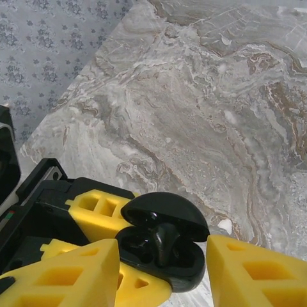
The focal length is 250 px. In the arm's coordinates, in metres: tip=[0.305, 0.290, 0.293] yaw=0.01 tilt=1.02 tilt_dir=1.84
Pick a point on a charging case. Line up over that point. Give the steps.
Charging case: pixel (168, 256)
Where the gripper would land: (191, 259)
Error right in the image ≈ -0.009 m
Error up in the image ≈ 0.001 m
Image right, in the arm's axes = (cos(yaw), sin(yaw)) = (cos(0.01), sin(0.01)) = (1.000, 0.010)
Image up, in the arm's axes = (-sin(yaw), cos(yaw)) = (-0.010, 1.000)
Move = error right × image right + error up × image up = -0.009 × (1.000, 0.010) + 0.001 × (-0.010, 1.000) = (-0.009, 0.001) m
Goal = tip + move = (0.305, 0.290) + (-0.009, 0.001) = (0.296, 0.291) m
Length of the move = √((-0.009)² + 0.001²) = 0.009 m
Lined up before the move (within 0.02 m)? 0.009 < 0.02, so yes
